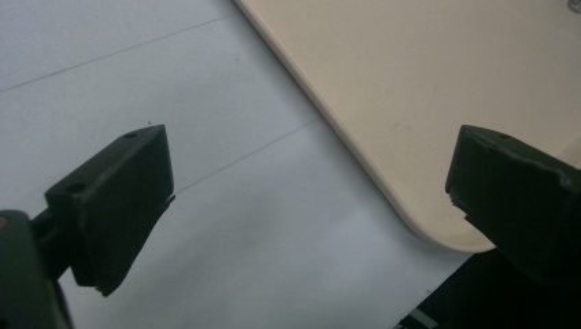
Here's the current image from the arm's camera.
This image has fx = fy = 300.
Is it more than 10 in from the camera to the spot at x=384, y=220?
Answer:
no
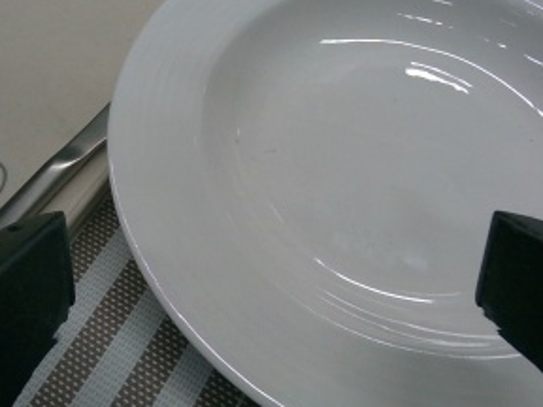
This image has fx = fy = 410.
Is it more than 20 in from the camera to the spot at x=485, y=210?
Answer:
no
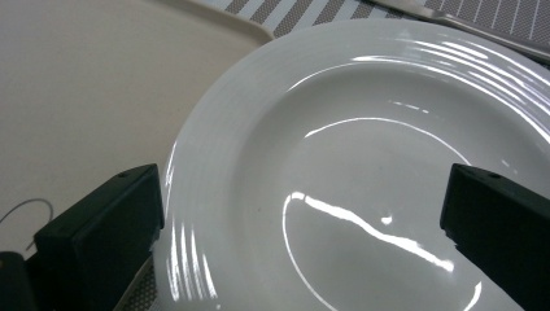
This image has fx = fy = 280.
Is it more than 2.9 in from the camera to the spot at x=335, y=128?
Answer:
yes
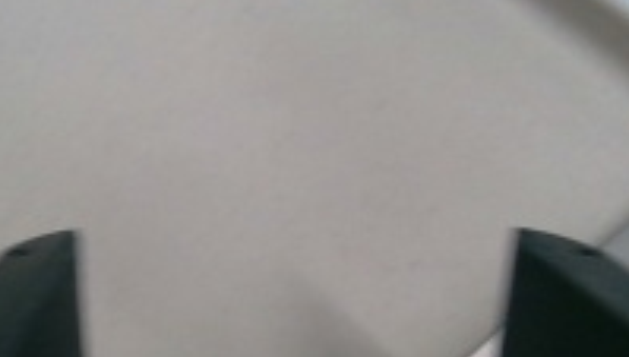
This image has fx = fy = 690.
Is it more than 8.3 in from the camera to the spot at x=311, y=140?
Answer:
no
